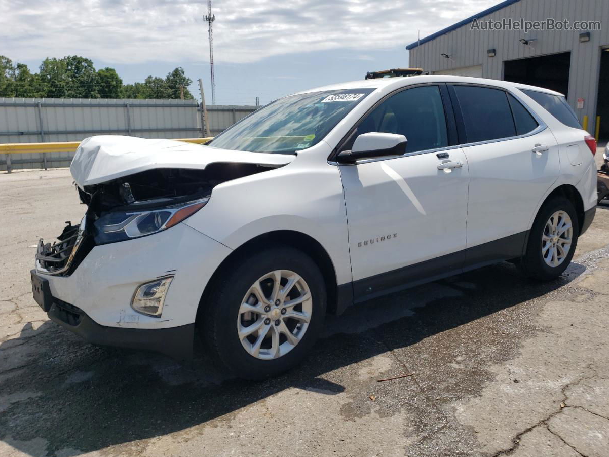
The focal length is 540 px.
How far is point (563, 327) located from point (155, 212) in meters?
2.98

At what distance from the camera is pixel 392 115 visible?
374cm

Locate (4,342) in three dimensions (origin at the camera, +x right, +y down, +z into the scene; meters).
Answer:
(-2.11, 0.80, 3.80)

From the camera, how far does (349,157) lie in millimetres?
3328

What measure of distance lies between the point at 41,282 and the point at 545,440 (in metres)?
2.85

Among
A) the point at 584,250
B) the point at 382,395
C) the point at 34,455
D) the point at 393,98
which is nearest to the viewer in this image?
the point at 34,455

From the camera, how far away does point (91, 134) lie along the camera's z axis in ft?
74.1

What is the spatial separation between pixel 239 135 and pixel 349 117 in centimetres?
108

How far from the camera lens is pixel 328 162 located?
3329mm

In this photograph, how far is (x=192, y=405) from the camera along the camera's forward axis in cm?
296

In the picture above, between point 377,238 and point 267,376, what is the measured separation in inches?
43.4

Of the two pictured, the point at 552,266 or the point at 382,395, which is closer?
the point at 382,395

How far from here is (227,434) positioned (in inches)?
105

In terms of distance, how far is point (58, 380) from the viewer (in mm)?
3266

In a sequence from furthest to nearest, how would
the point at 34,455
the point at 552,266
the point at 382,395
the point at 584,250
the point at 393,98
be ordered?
the point at 584,250
the point at 552,266
the point at 393,98
the point at 382,395
the point at 34,455

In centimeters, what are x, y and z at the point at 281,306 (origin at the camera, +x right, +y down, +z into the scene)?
(-13, 45, 313)

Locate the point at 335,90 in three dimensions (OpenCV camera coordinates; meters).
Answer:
(0.23, -1.04, 4.01)

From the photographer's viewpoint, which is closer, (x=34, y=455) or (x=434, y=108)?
(x=34, y=455)

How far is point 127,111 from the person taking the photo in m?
23.0

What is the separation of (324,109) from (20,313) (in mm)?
2904

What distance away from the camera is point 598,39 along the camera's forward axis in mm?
19793

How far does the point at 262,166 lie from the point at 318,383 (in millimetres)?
1319

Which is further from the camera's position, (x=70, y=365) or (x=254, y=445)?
(x=70, y=365)
